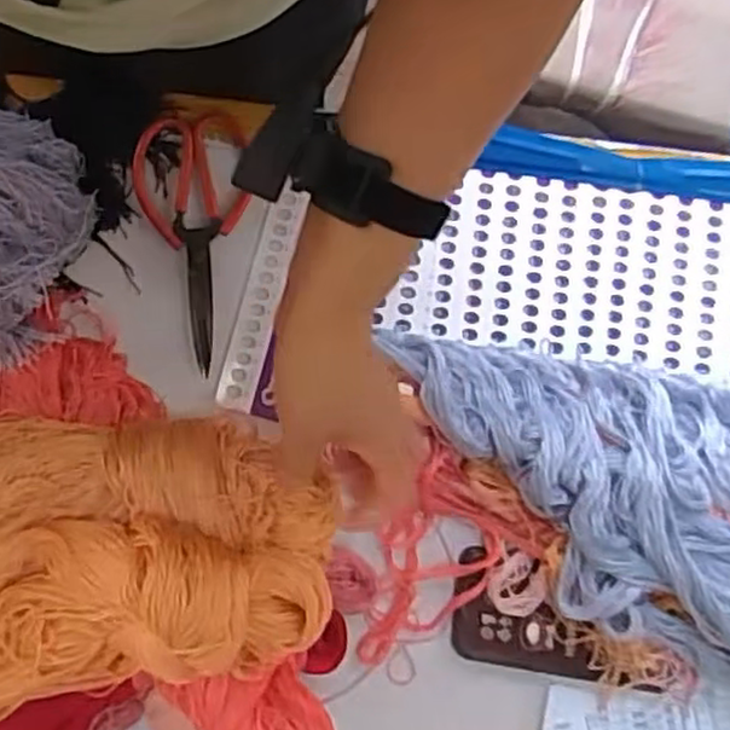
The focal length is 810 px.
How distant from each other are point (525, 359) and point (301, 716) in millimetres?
303

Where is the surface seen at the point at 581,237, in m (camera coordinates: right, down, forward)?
(0.163, -0.107, 0.687)

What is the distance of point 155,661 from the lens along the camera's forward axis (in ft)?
1.635

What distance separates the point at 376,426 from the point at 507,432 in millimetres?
189

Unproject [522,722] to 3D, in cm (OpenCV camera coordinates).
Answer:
(10.1, 24.8, 66.8)

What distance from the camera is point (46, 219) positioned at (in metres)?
0.472

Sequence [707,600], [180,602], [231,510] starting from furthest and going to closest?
[707,600] → [231,510] → [180,602]

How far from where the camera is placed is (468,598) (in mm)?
659

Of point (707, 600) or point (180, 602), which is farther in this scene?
point (707, 600)

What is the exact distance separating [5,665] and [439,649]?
31.2 centimetres

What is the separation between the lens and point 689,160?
0.712 m

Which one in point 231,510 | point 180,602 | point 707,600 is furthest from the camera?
point 707,600

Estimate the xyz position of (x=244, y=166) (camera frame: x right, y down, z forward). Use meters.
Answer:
(-0.066, -0.109, 0.428)

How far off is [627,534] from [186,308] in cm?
35.0

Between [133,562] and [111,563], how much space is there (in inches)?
0.69

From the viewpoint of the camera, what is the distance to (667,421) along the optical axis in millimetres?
669

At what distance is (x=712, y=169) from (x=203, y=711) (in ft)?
1.848

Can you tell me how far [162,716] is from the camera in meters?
0.573

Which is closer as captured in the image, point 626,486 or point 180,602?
point 180,602

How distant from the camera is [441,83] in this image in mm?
368

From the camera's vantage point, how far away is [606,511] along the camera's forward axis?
0.636 m

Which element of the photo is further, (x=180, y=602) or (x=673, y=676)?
(x=673, y=676)

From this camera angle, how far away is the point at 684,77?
0.952 meters
